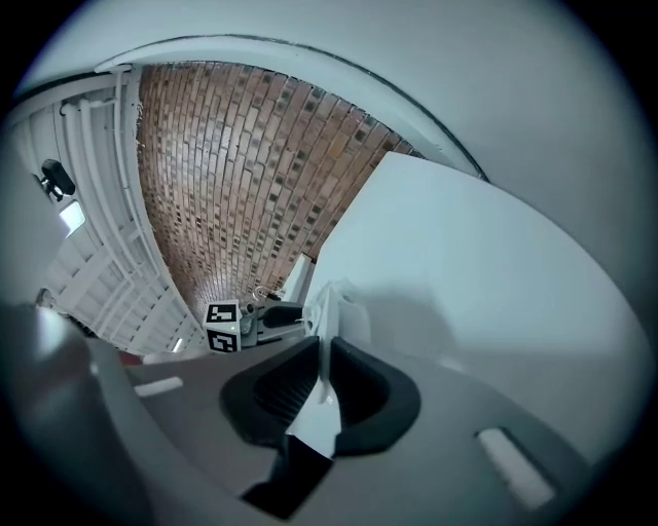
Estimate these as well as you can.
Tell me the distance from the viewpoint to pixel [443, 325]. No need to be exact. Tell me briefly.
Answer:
Around 11 cm.
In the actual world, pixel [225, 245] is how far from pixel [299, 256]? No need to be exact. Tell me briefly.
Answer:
Somewhere around 63 cm.
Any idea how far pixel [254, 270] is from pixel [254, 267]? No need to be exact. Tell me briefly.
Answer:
4 cm or so.
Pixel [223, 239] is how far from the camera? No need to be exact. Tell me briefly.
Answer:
About 107 cm from the camera.
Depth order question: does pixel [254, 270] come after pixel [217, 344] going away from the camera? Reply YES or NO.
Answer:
YES
